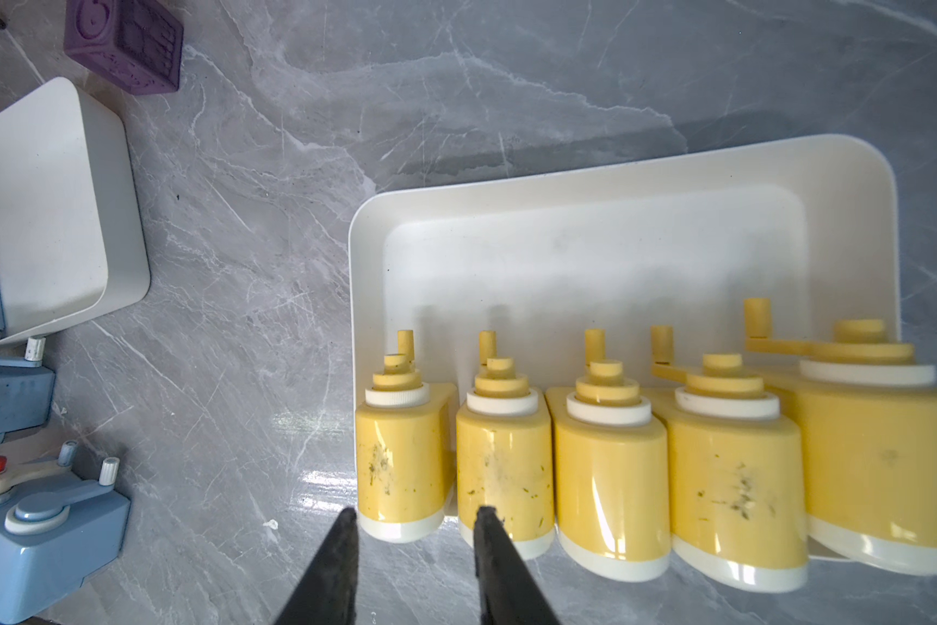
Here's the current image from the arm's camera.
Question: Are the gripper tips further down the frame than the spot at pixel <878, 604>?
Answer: No.

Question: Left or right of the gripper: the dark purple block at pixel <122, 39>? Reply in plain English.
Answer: Confirmed: left.

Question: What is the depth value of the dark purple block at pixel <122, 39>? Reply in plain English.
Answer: Looks like 0.283 m.

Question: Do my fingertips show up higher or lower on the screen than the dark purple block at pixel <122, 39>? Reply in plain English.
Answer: The fingertips are lower in the frame.

